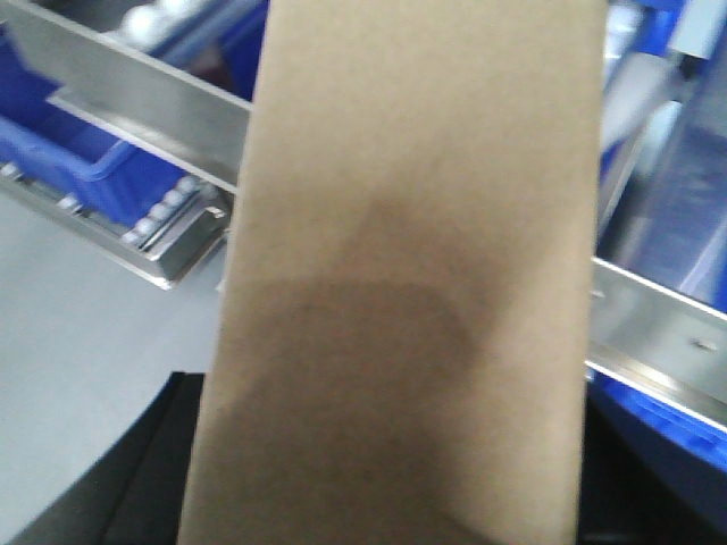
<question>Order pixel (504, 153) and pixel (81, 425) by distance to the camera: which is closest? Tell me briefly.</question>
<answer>The nearer to the camera, of pixel (504, 153) and pixel (81, 425), is pixel (504, 153).</answer>
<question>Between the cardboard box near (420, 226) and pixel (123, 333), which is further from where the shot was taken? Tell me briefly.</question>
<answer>Of pixel (123, 333) and the cardboard box near (420, 226), the camera is farther from pixel (123, 333).</answer>
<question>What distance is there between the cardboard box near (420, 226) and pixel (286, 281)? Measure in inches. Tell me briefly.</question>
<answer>The straight-line distance between the cardboard box near (420, 226) and pixel (286, 281) is 0.8 inches.</answer>
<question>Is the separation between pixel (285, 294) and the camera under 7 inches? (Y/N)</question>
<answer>Y.</answer>
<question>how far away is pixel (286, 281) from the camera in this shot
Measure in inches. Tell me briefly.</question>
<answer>The distance from the camera to pixel (286, 281) is 3.1 inches.</answer>
